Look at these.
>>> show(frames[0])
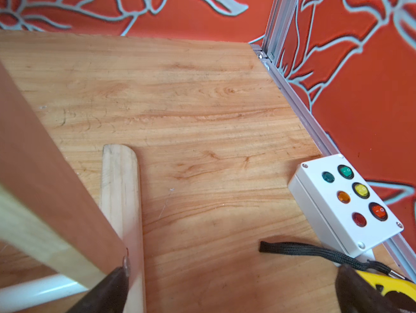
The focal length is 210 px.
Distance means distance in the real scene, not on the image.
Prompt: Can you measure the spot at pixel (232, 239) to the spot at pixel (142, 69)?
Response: 264 millimetres

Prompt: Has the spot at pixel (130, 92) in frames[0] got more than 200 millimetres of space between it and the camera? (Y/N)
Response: Y

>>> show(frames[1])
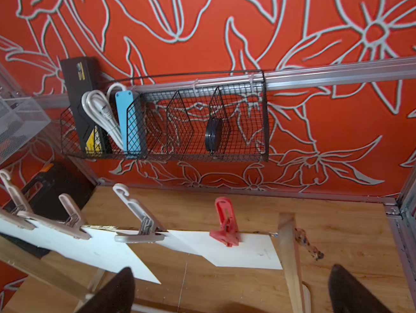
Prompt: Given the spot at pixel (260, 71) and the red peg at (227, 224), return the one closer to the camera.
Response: the red peg at (227, 224)

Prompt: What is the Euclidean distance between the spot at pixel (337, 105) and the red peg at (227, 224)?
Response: 461 millimetres

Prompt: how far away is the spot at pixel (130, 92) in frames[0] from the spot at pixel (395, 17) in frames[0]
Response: 332 millimetres

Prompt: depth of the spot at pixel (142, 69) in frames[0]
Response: 330 millimetres

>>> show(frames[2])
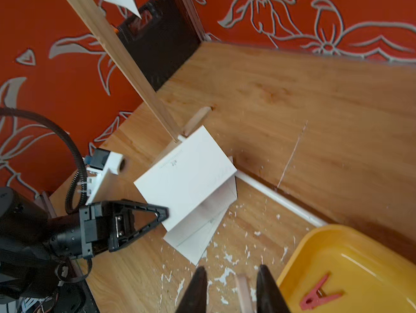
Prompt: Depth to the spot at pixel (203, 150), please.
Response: 367 millimetres

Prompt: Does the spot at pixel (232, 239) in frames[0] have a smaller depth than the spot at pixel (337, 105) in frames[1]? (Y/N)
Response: Y

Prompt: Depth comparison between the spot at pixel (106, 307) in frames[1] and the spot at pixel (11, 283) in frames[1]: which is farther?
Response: the spot at pixel (11, 283) in frames[1]

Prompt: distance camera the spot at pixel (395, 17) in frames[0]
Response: 223 millimetres

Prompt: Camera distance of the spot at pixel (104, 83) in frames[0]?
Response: 298 millimetres

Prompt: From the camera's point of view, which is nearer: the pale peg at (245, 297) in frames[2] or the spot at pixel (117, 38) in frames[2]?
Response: the pale peg at (245, 297) in frames[2]

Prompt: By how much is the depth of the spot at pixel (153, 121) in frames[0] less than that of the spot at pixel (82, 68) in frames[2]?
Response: 412 millimetres

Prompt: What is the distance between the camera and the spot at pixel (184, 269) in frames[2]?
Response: 386 millimetres

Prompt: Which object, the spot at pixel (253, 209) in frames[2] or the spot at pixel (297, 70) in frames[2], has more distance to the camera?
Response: the spot at pixel (297, 70) in frames[2]

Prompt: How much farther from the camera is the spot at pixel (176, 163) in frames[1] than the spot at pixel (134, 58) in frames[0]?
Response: 467 millimetres

